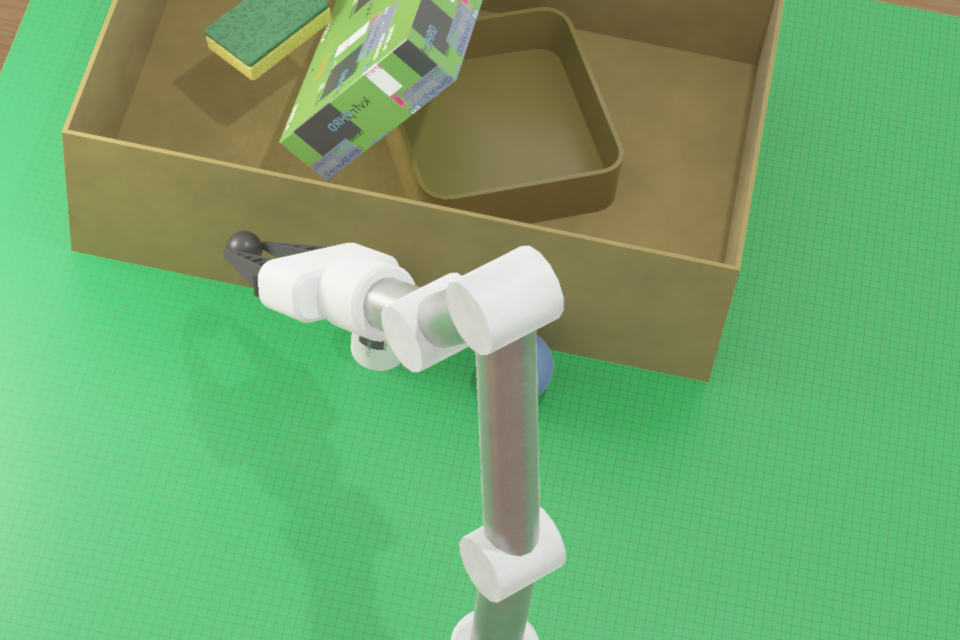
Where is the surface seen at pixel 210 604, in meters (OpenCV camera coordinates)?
(-0.227, 0.240, 2.093)

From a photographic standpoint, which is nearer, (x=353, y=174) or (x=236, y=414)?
(x=236, y=414)

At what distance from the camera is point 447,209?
214.6 centimetres

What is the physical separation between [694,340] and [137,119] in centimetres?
58.8

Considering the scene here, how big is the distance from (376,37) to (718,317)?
39.0cm

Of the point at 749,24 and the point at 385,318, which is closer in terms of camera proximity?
the point at 385,318

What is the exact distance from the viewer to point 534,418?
1.811 metres

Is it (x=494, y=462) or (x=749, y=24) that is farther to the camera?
(x=749, y=24)

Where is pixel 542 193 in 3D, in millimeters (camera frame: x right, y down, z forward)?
(58, -118, 2325)

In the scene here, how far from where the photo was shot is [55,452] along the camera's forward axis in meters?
2.169

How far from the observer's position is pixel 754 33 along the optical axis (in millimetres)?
2467

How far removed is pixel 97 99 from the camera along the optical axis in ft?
7.408

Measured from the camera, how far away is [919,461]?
7.346 ft

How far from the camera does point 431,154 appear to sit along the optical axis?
7.856 feet

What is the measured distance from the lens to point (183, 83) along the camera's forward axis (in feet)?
7.956

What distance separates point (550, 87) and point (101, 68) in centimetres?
46.3

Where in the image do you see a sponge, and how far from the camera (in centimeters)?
[265,32], 231.6 centimeters

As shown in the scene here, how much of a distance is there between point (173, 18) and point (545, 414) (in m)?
0.581
